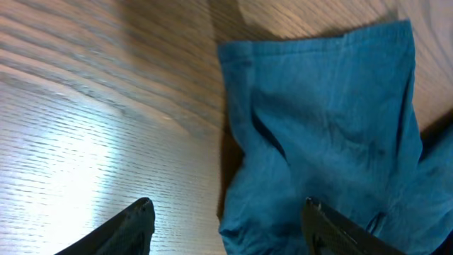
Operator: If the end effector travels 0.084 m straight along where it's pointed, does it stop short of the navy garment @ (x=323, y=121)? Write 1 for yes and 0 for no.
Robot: 1
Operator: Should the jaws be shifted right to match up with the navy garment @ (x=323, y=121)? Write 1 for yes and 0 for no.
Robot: 1
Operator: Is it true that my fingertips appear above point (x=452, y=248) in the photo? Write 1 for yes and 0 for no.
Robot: 1
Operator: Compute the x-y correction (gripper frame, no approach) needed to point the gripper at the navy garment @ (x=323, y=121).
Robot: right: 0.113 m; down: 0.042 m
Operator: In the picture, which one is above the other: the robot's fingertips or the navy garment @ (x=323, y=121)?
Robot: the navy garment @ (x=323, y=121)
